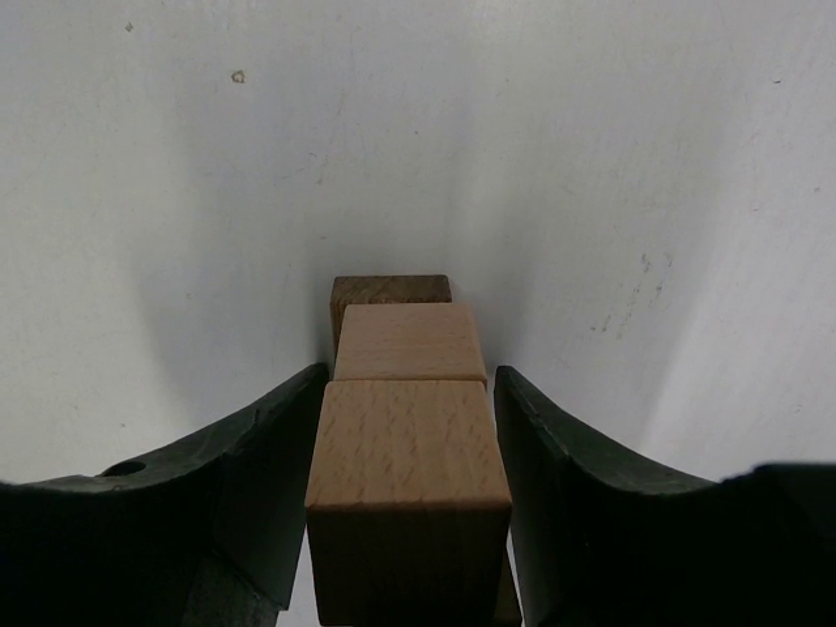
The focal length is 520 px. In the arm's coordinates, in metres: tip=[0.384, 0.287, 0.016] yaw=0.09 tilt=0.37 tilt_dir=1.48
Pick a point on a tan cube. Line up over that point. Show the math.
Tan cube: at (408, 503)
Going straight down, the gripper lands at: (410, 370)
Error right in the picture ≈ -0.002 m
Error up in the picture ≈ 0.029 m (measured parallel to the ground, though from here the point appears below the landing spot)
Picture right, in the arm's axes = (cos(yaw), sin(yaw)) = (cos(0.09), sin(0.09)) = (0.996, 0.090)
Picture up, in the arm's axes = (-sin(yaw), cos(yaw)) = (-0.090, 0.996)
Move = error right * picture right + error up * picture up = -0.002 * (0.996, 0.090) + 0.029 * (-0.090, 0.996) = (-0.005, 0.029) m
Target = tip + move = (0.384, 0.287) + (-0.005, 0.029) = (0.379, 0.316) m
Length of the move = sqrt((-0.005)^2 + 0.029^2) = 0.029 m
Lined up to begin with (within 0.02 m)? 0.029 >= 0.02, so no
